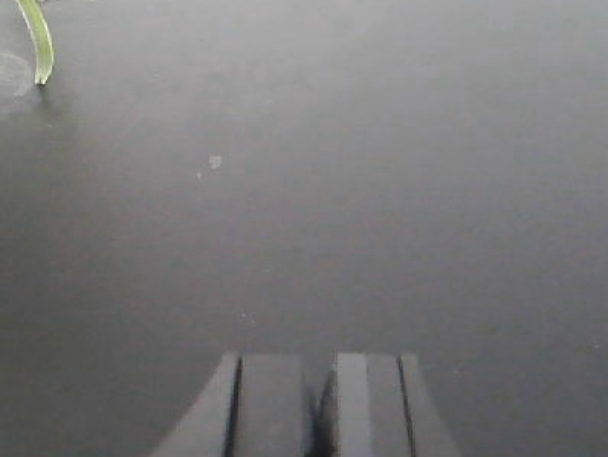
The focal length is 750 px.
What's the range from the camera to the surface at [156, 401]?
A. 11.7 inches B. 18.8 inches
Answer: A
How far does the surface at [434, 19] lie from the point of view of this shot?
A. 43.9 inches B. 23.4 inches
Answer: B
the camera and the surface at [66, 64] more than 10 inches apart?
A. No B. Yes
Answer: B
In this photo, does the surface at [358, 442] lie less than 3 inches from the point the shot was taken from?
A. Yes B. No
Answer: B
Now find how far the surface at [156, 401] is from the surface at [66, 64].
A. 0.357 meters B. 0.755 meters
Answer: A
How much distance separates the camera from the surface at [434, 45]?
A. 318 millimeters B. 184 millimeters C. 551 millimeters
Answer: C
